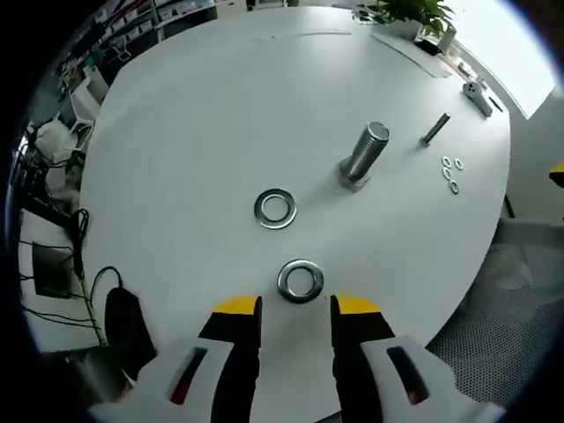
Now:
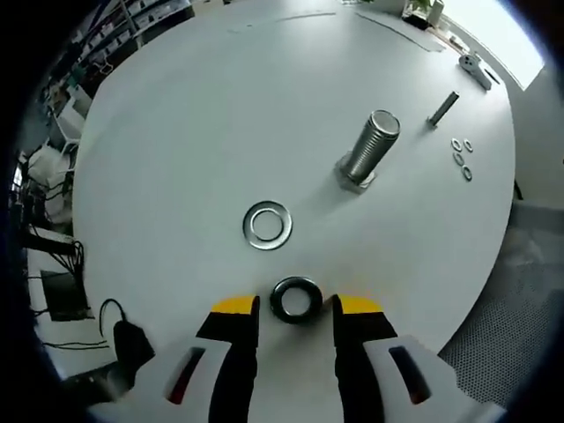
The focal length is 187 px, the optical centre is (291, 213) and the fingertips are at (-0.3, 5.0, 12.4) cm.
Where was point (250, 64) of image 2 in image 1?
[270, 73]
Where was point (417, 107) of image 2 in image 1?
[414, 127]
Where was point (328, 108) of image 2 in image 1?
[335, 119]
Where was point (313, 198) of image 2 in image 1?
[315, 190]
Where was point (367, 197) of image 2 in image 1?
[362, 196]
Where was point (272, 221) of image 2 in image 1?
[280, 205]
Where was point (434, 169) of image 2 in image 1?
[424, 181]
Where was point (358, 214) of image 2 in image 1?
[353, 210]
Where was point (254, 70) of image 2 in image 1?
[273, 79]
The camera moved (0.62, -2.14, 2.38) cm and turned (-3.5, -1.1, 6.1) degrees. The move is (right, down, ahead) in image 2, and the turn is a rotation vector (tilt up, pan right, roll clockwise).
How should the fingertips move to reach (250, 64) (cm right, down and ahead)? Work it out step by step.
Same point in image 1: (270, 73)
Lens distortion: too large to triangulate
Estimated depth ≈ 18.8 cm
Right of the camera ≈ -5.5 cm
Down from the camera ≈ -20.1 cm
Offset = (right, down, depth) − fingertips = (-5.5, -20.1, 18.8) − (-0.3, 5.0, 12.4) = (-5.2, -25.1, 6.4) cm
Would the fingertips close on that exact spot? no
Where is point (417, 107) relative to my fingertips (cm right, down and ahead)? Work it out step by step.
Same point in image 1: (414, 127)
Lens distortion: too large to triangulate
Estimated depth ≈ 16.8 cm
Right of the camera ≈ 16.0 cm
Down from the camera ≈ -13.4 cm
Offset = (right, down, depth) − fingertips = (16.0, -13.4, 16.8) − (-0.3, 5.0, 12.4) = (16.3, -18.4, 4.4) cm
Would the fingertips close on that exact spot? no
